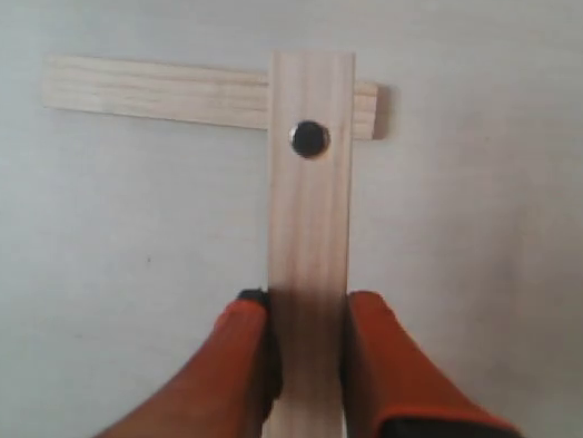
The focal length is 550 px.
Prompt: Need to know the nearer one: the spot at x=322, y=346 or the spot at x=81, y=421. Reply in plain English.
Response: The spot at x=322, y=346, I think.

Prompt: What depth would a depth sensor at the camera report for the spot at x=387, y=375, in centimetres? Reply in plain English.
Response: Maybe 7.9 cm.

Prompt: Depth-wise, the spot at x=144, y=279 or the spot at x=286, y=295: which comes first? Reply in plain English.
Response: The spot at x=286, y=295 is nearer the lens.

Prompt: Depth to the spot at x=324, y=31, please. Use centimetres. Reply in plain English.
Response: Around 17.5 cm.

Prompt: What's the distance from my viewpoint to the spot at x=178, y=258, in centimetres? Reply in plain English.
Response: 18.8 cm, roughly.

